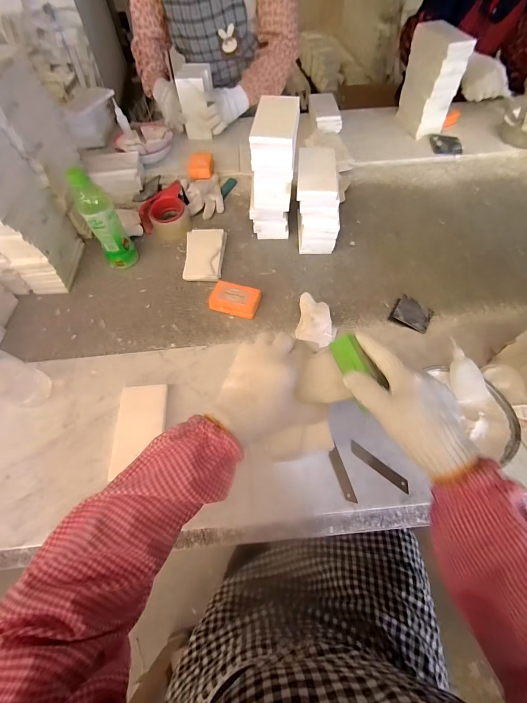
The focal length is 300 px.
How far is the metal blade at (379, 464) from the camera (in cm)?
45.8
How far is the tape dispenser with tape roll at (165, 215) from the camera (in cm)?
72.5
